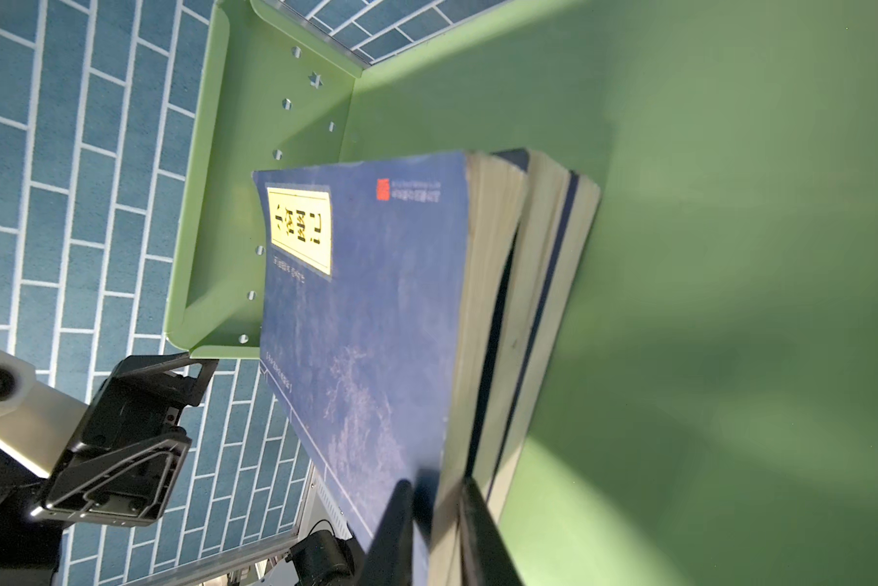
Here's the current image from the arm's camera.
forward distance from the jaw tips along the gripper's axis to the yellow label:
99 millimeters
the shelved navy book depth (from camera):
82 millimeters
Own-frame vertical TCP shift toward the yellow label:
up
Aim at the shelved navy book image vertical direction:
up
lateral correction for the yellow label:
left
